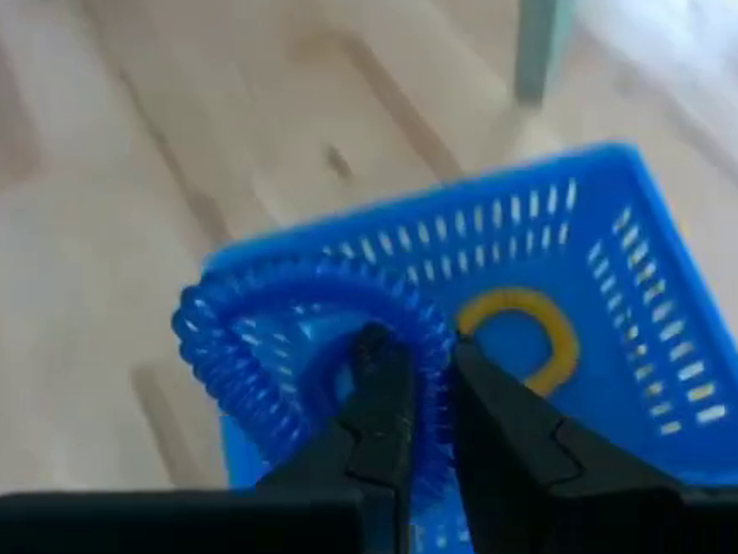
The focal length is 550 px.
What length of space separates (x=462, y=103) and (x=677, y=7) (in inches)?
4.88

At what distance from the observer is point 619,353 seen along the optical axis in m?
0.21

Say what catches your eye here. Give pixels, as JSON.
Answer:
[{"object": "orange ring", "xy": [517, 334]}]

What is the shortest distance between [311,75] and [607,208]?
0.574 feet

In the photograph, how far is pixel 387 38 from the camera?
0.30 metres

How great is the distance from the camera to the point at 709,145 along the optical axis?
0.818 ft

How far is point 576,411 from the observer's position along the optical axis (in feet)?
0.70

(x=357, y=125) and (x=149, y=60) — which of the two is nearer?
(x=357, y=125)

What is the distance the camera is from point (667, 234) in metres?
0.17

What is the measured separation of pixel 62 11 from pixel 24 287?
18.4 centimetres

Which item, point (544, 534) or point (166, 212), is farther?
point (166, 212)

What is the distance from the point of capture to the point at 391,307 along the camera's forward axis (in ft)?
0.35

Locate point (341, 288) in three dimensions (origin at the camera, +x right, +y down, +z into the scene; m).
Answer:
(-0.005, 0.002, 0.106)

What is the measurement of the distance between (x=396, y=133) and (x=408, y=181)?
28 millimetres

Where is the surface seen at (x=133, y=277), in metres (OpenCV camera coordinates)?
(-0.112, 0.000, 0.268)

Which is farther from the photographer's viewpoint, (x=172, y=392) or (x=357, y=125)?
(x=357, y=125)

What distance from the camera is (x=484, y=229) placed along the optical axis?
0.21 m

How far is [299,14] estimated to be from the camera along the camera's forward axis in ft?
1.04
